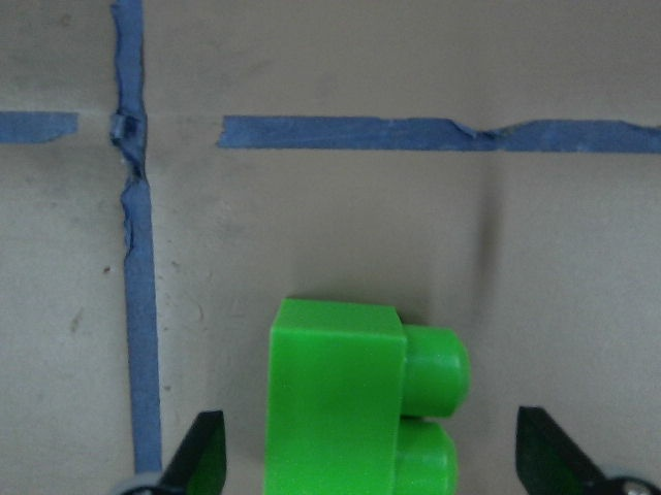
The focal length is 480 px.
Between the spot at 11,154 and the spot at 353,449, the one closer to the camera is the spot at 353,449.
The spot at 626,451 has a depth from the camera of 0.169 m.
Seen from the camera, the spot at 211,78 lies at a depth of 0.151 m.
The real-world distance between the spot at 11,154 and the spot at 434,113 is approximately 0.137 m.
